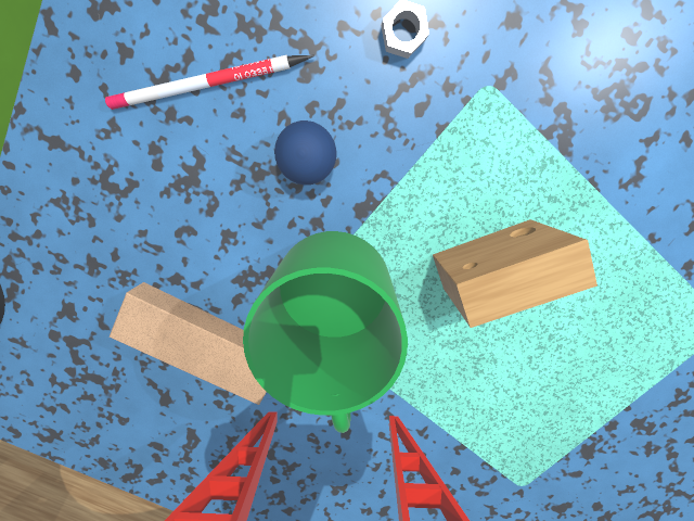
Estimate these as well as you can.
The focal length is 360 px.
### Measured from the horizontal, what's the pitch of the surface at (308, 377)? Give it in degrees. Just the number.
90

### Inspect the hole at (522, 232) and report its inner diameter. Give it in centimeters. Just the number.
1.6

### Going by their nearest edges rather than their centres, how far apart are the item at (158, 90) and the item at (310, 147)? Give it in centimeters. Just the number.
3.6

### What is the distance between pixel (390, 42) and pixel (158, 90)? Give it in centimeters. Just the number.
15.2

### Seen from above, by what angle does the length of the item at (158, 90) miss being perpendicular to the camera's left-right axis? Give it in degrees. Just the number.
76

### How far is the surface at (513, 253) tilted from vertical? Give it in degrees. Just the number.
0

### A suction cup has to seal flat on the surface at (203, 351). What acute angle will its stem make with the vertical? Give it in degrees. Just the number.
0

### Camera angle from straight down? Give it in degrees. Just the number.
16

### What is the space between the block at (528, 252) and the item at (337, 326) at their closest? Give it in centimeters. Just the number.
3.5

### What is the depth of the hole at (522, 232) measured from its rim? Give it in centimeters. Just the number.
0.5

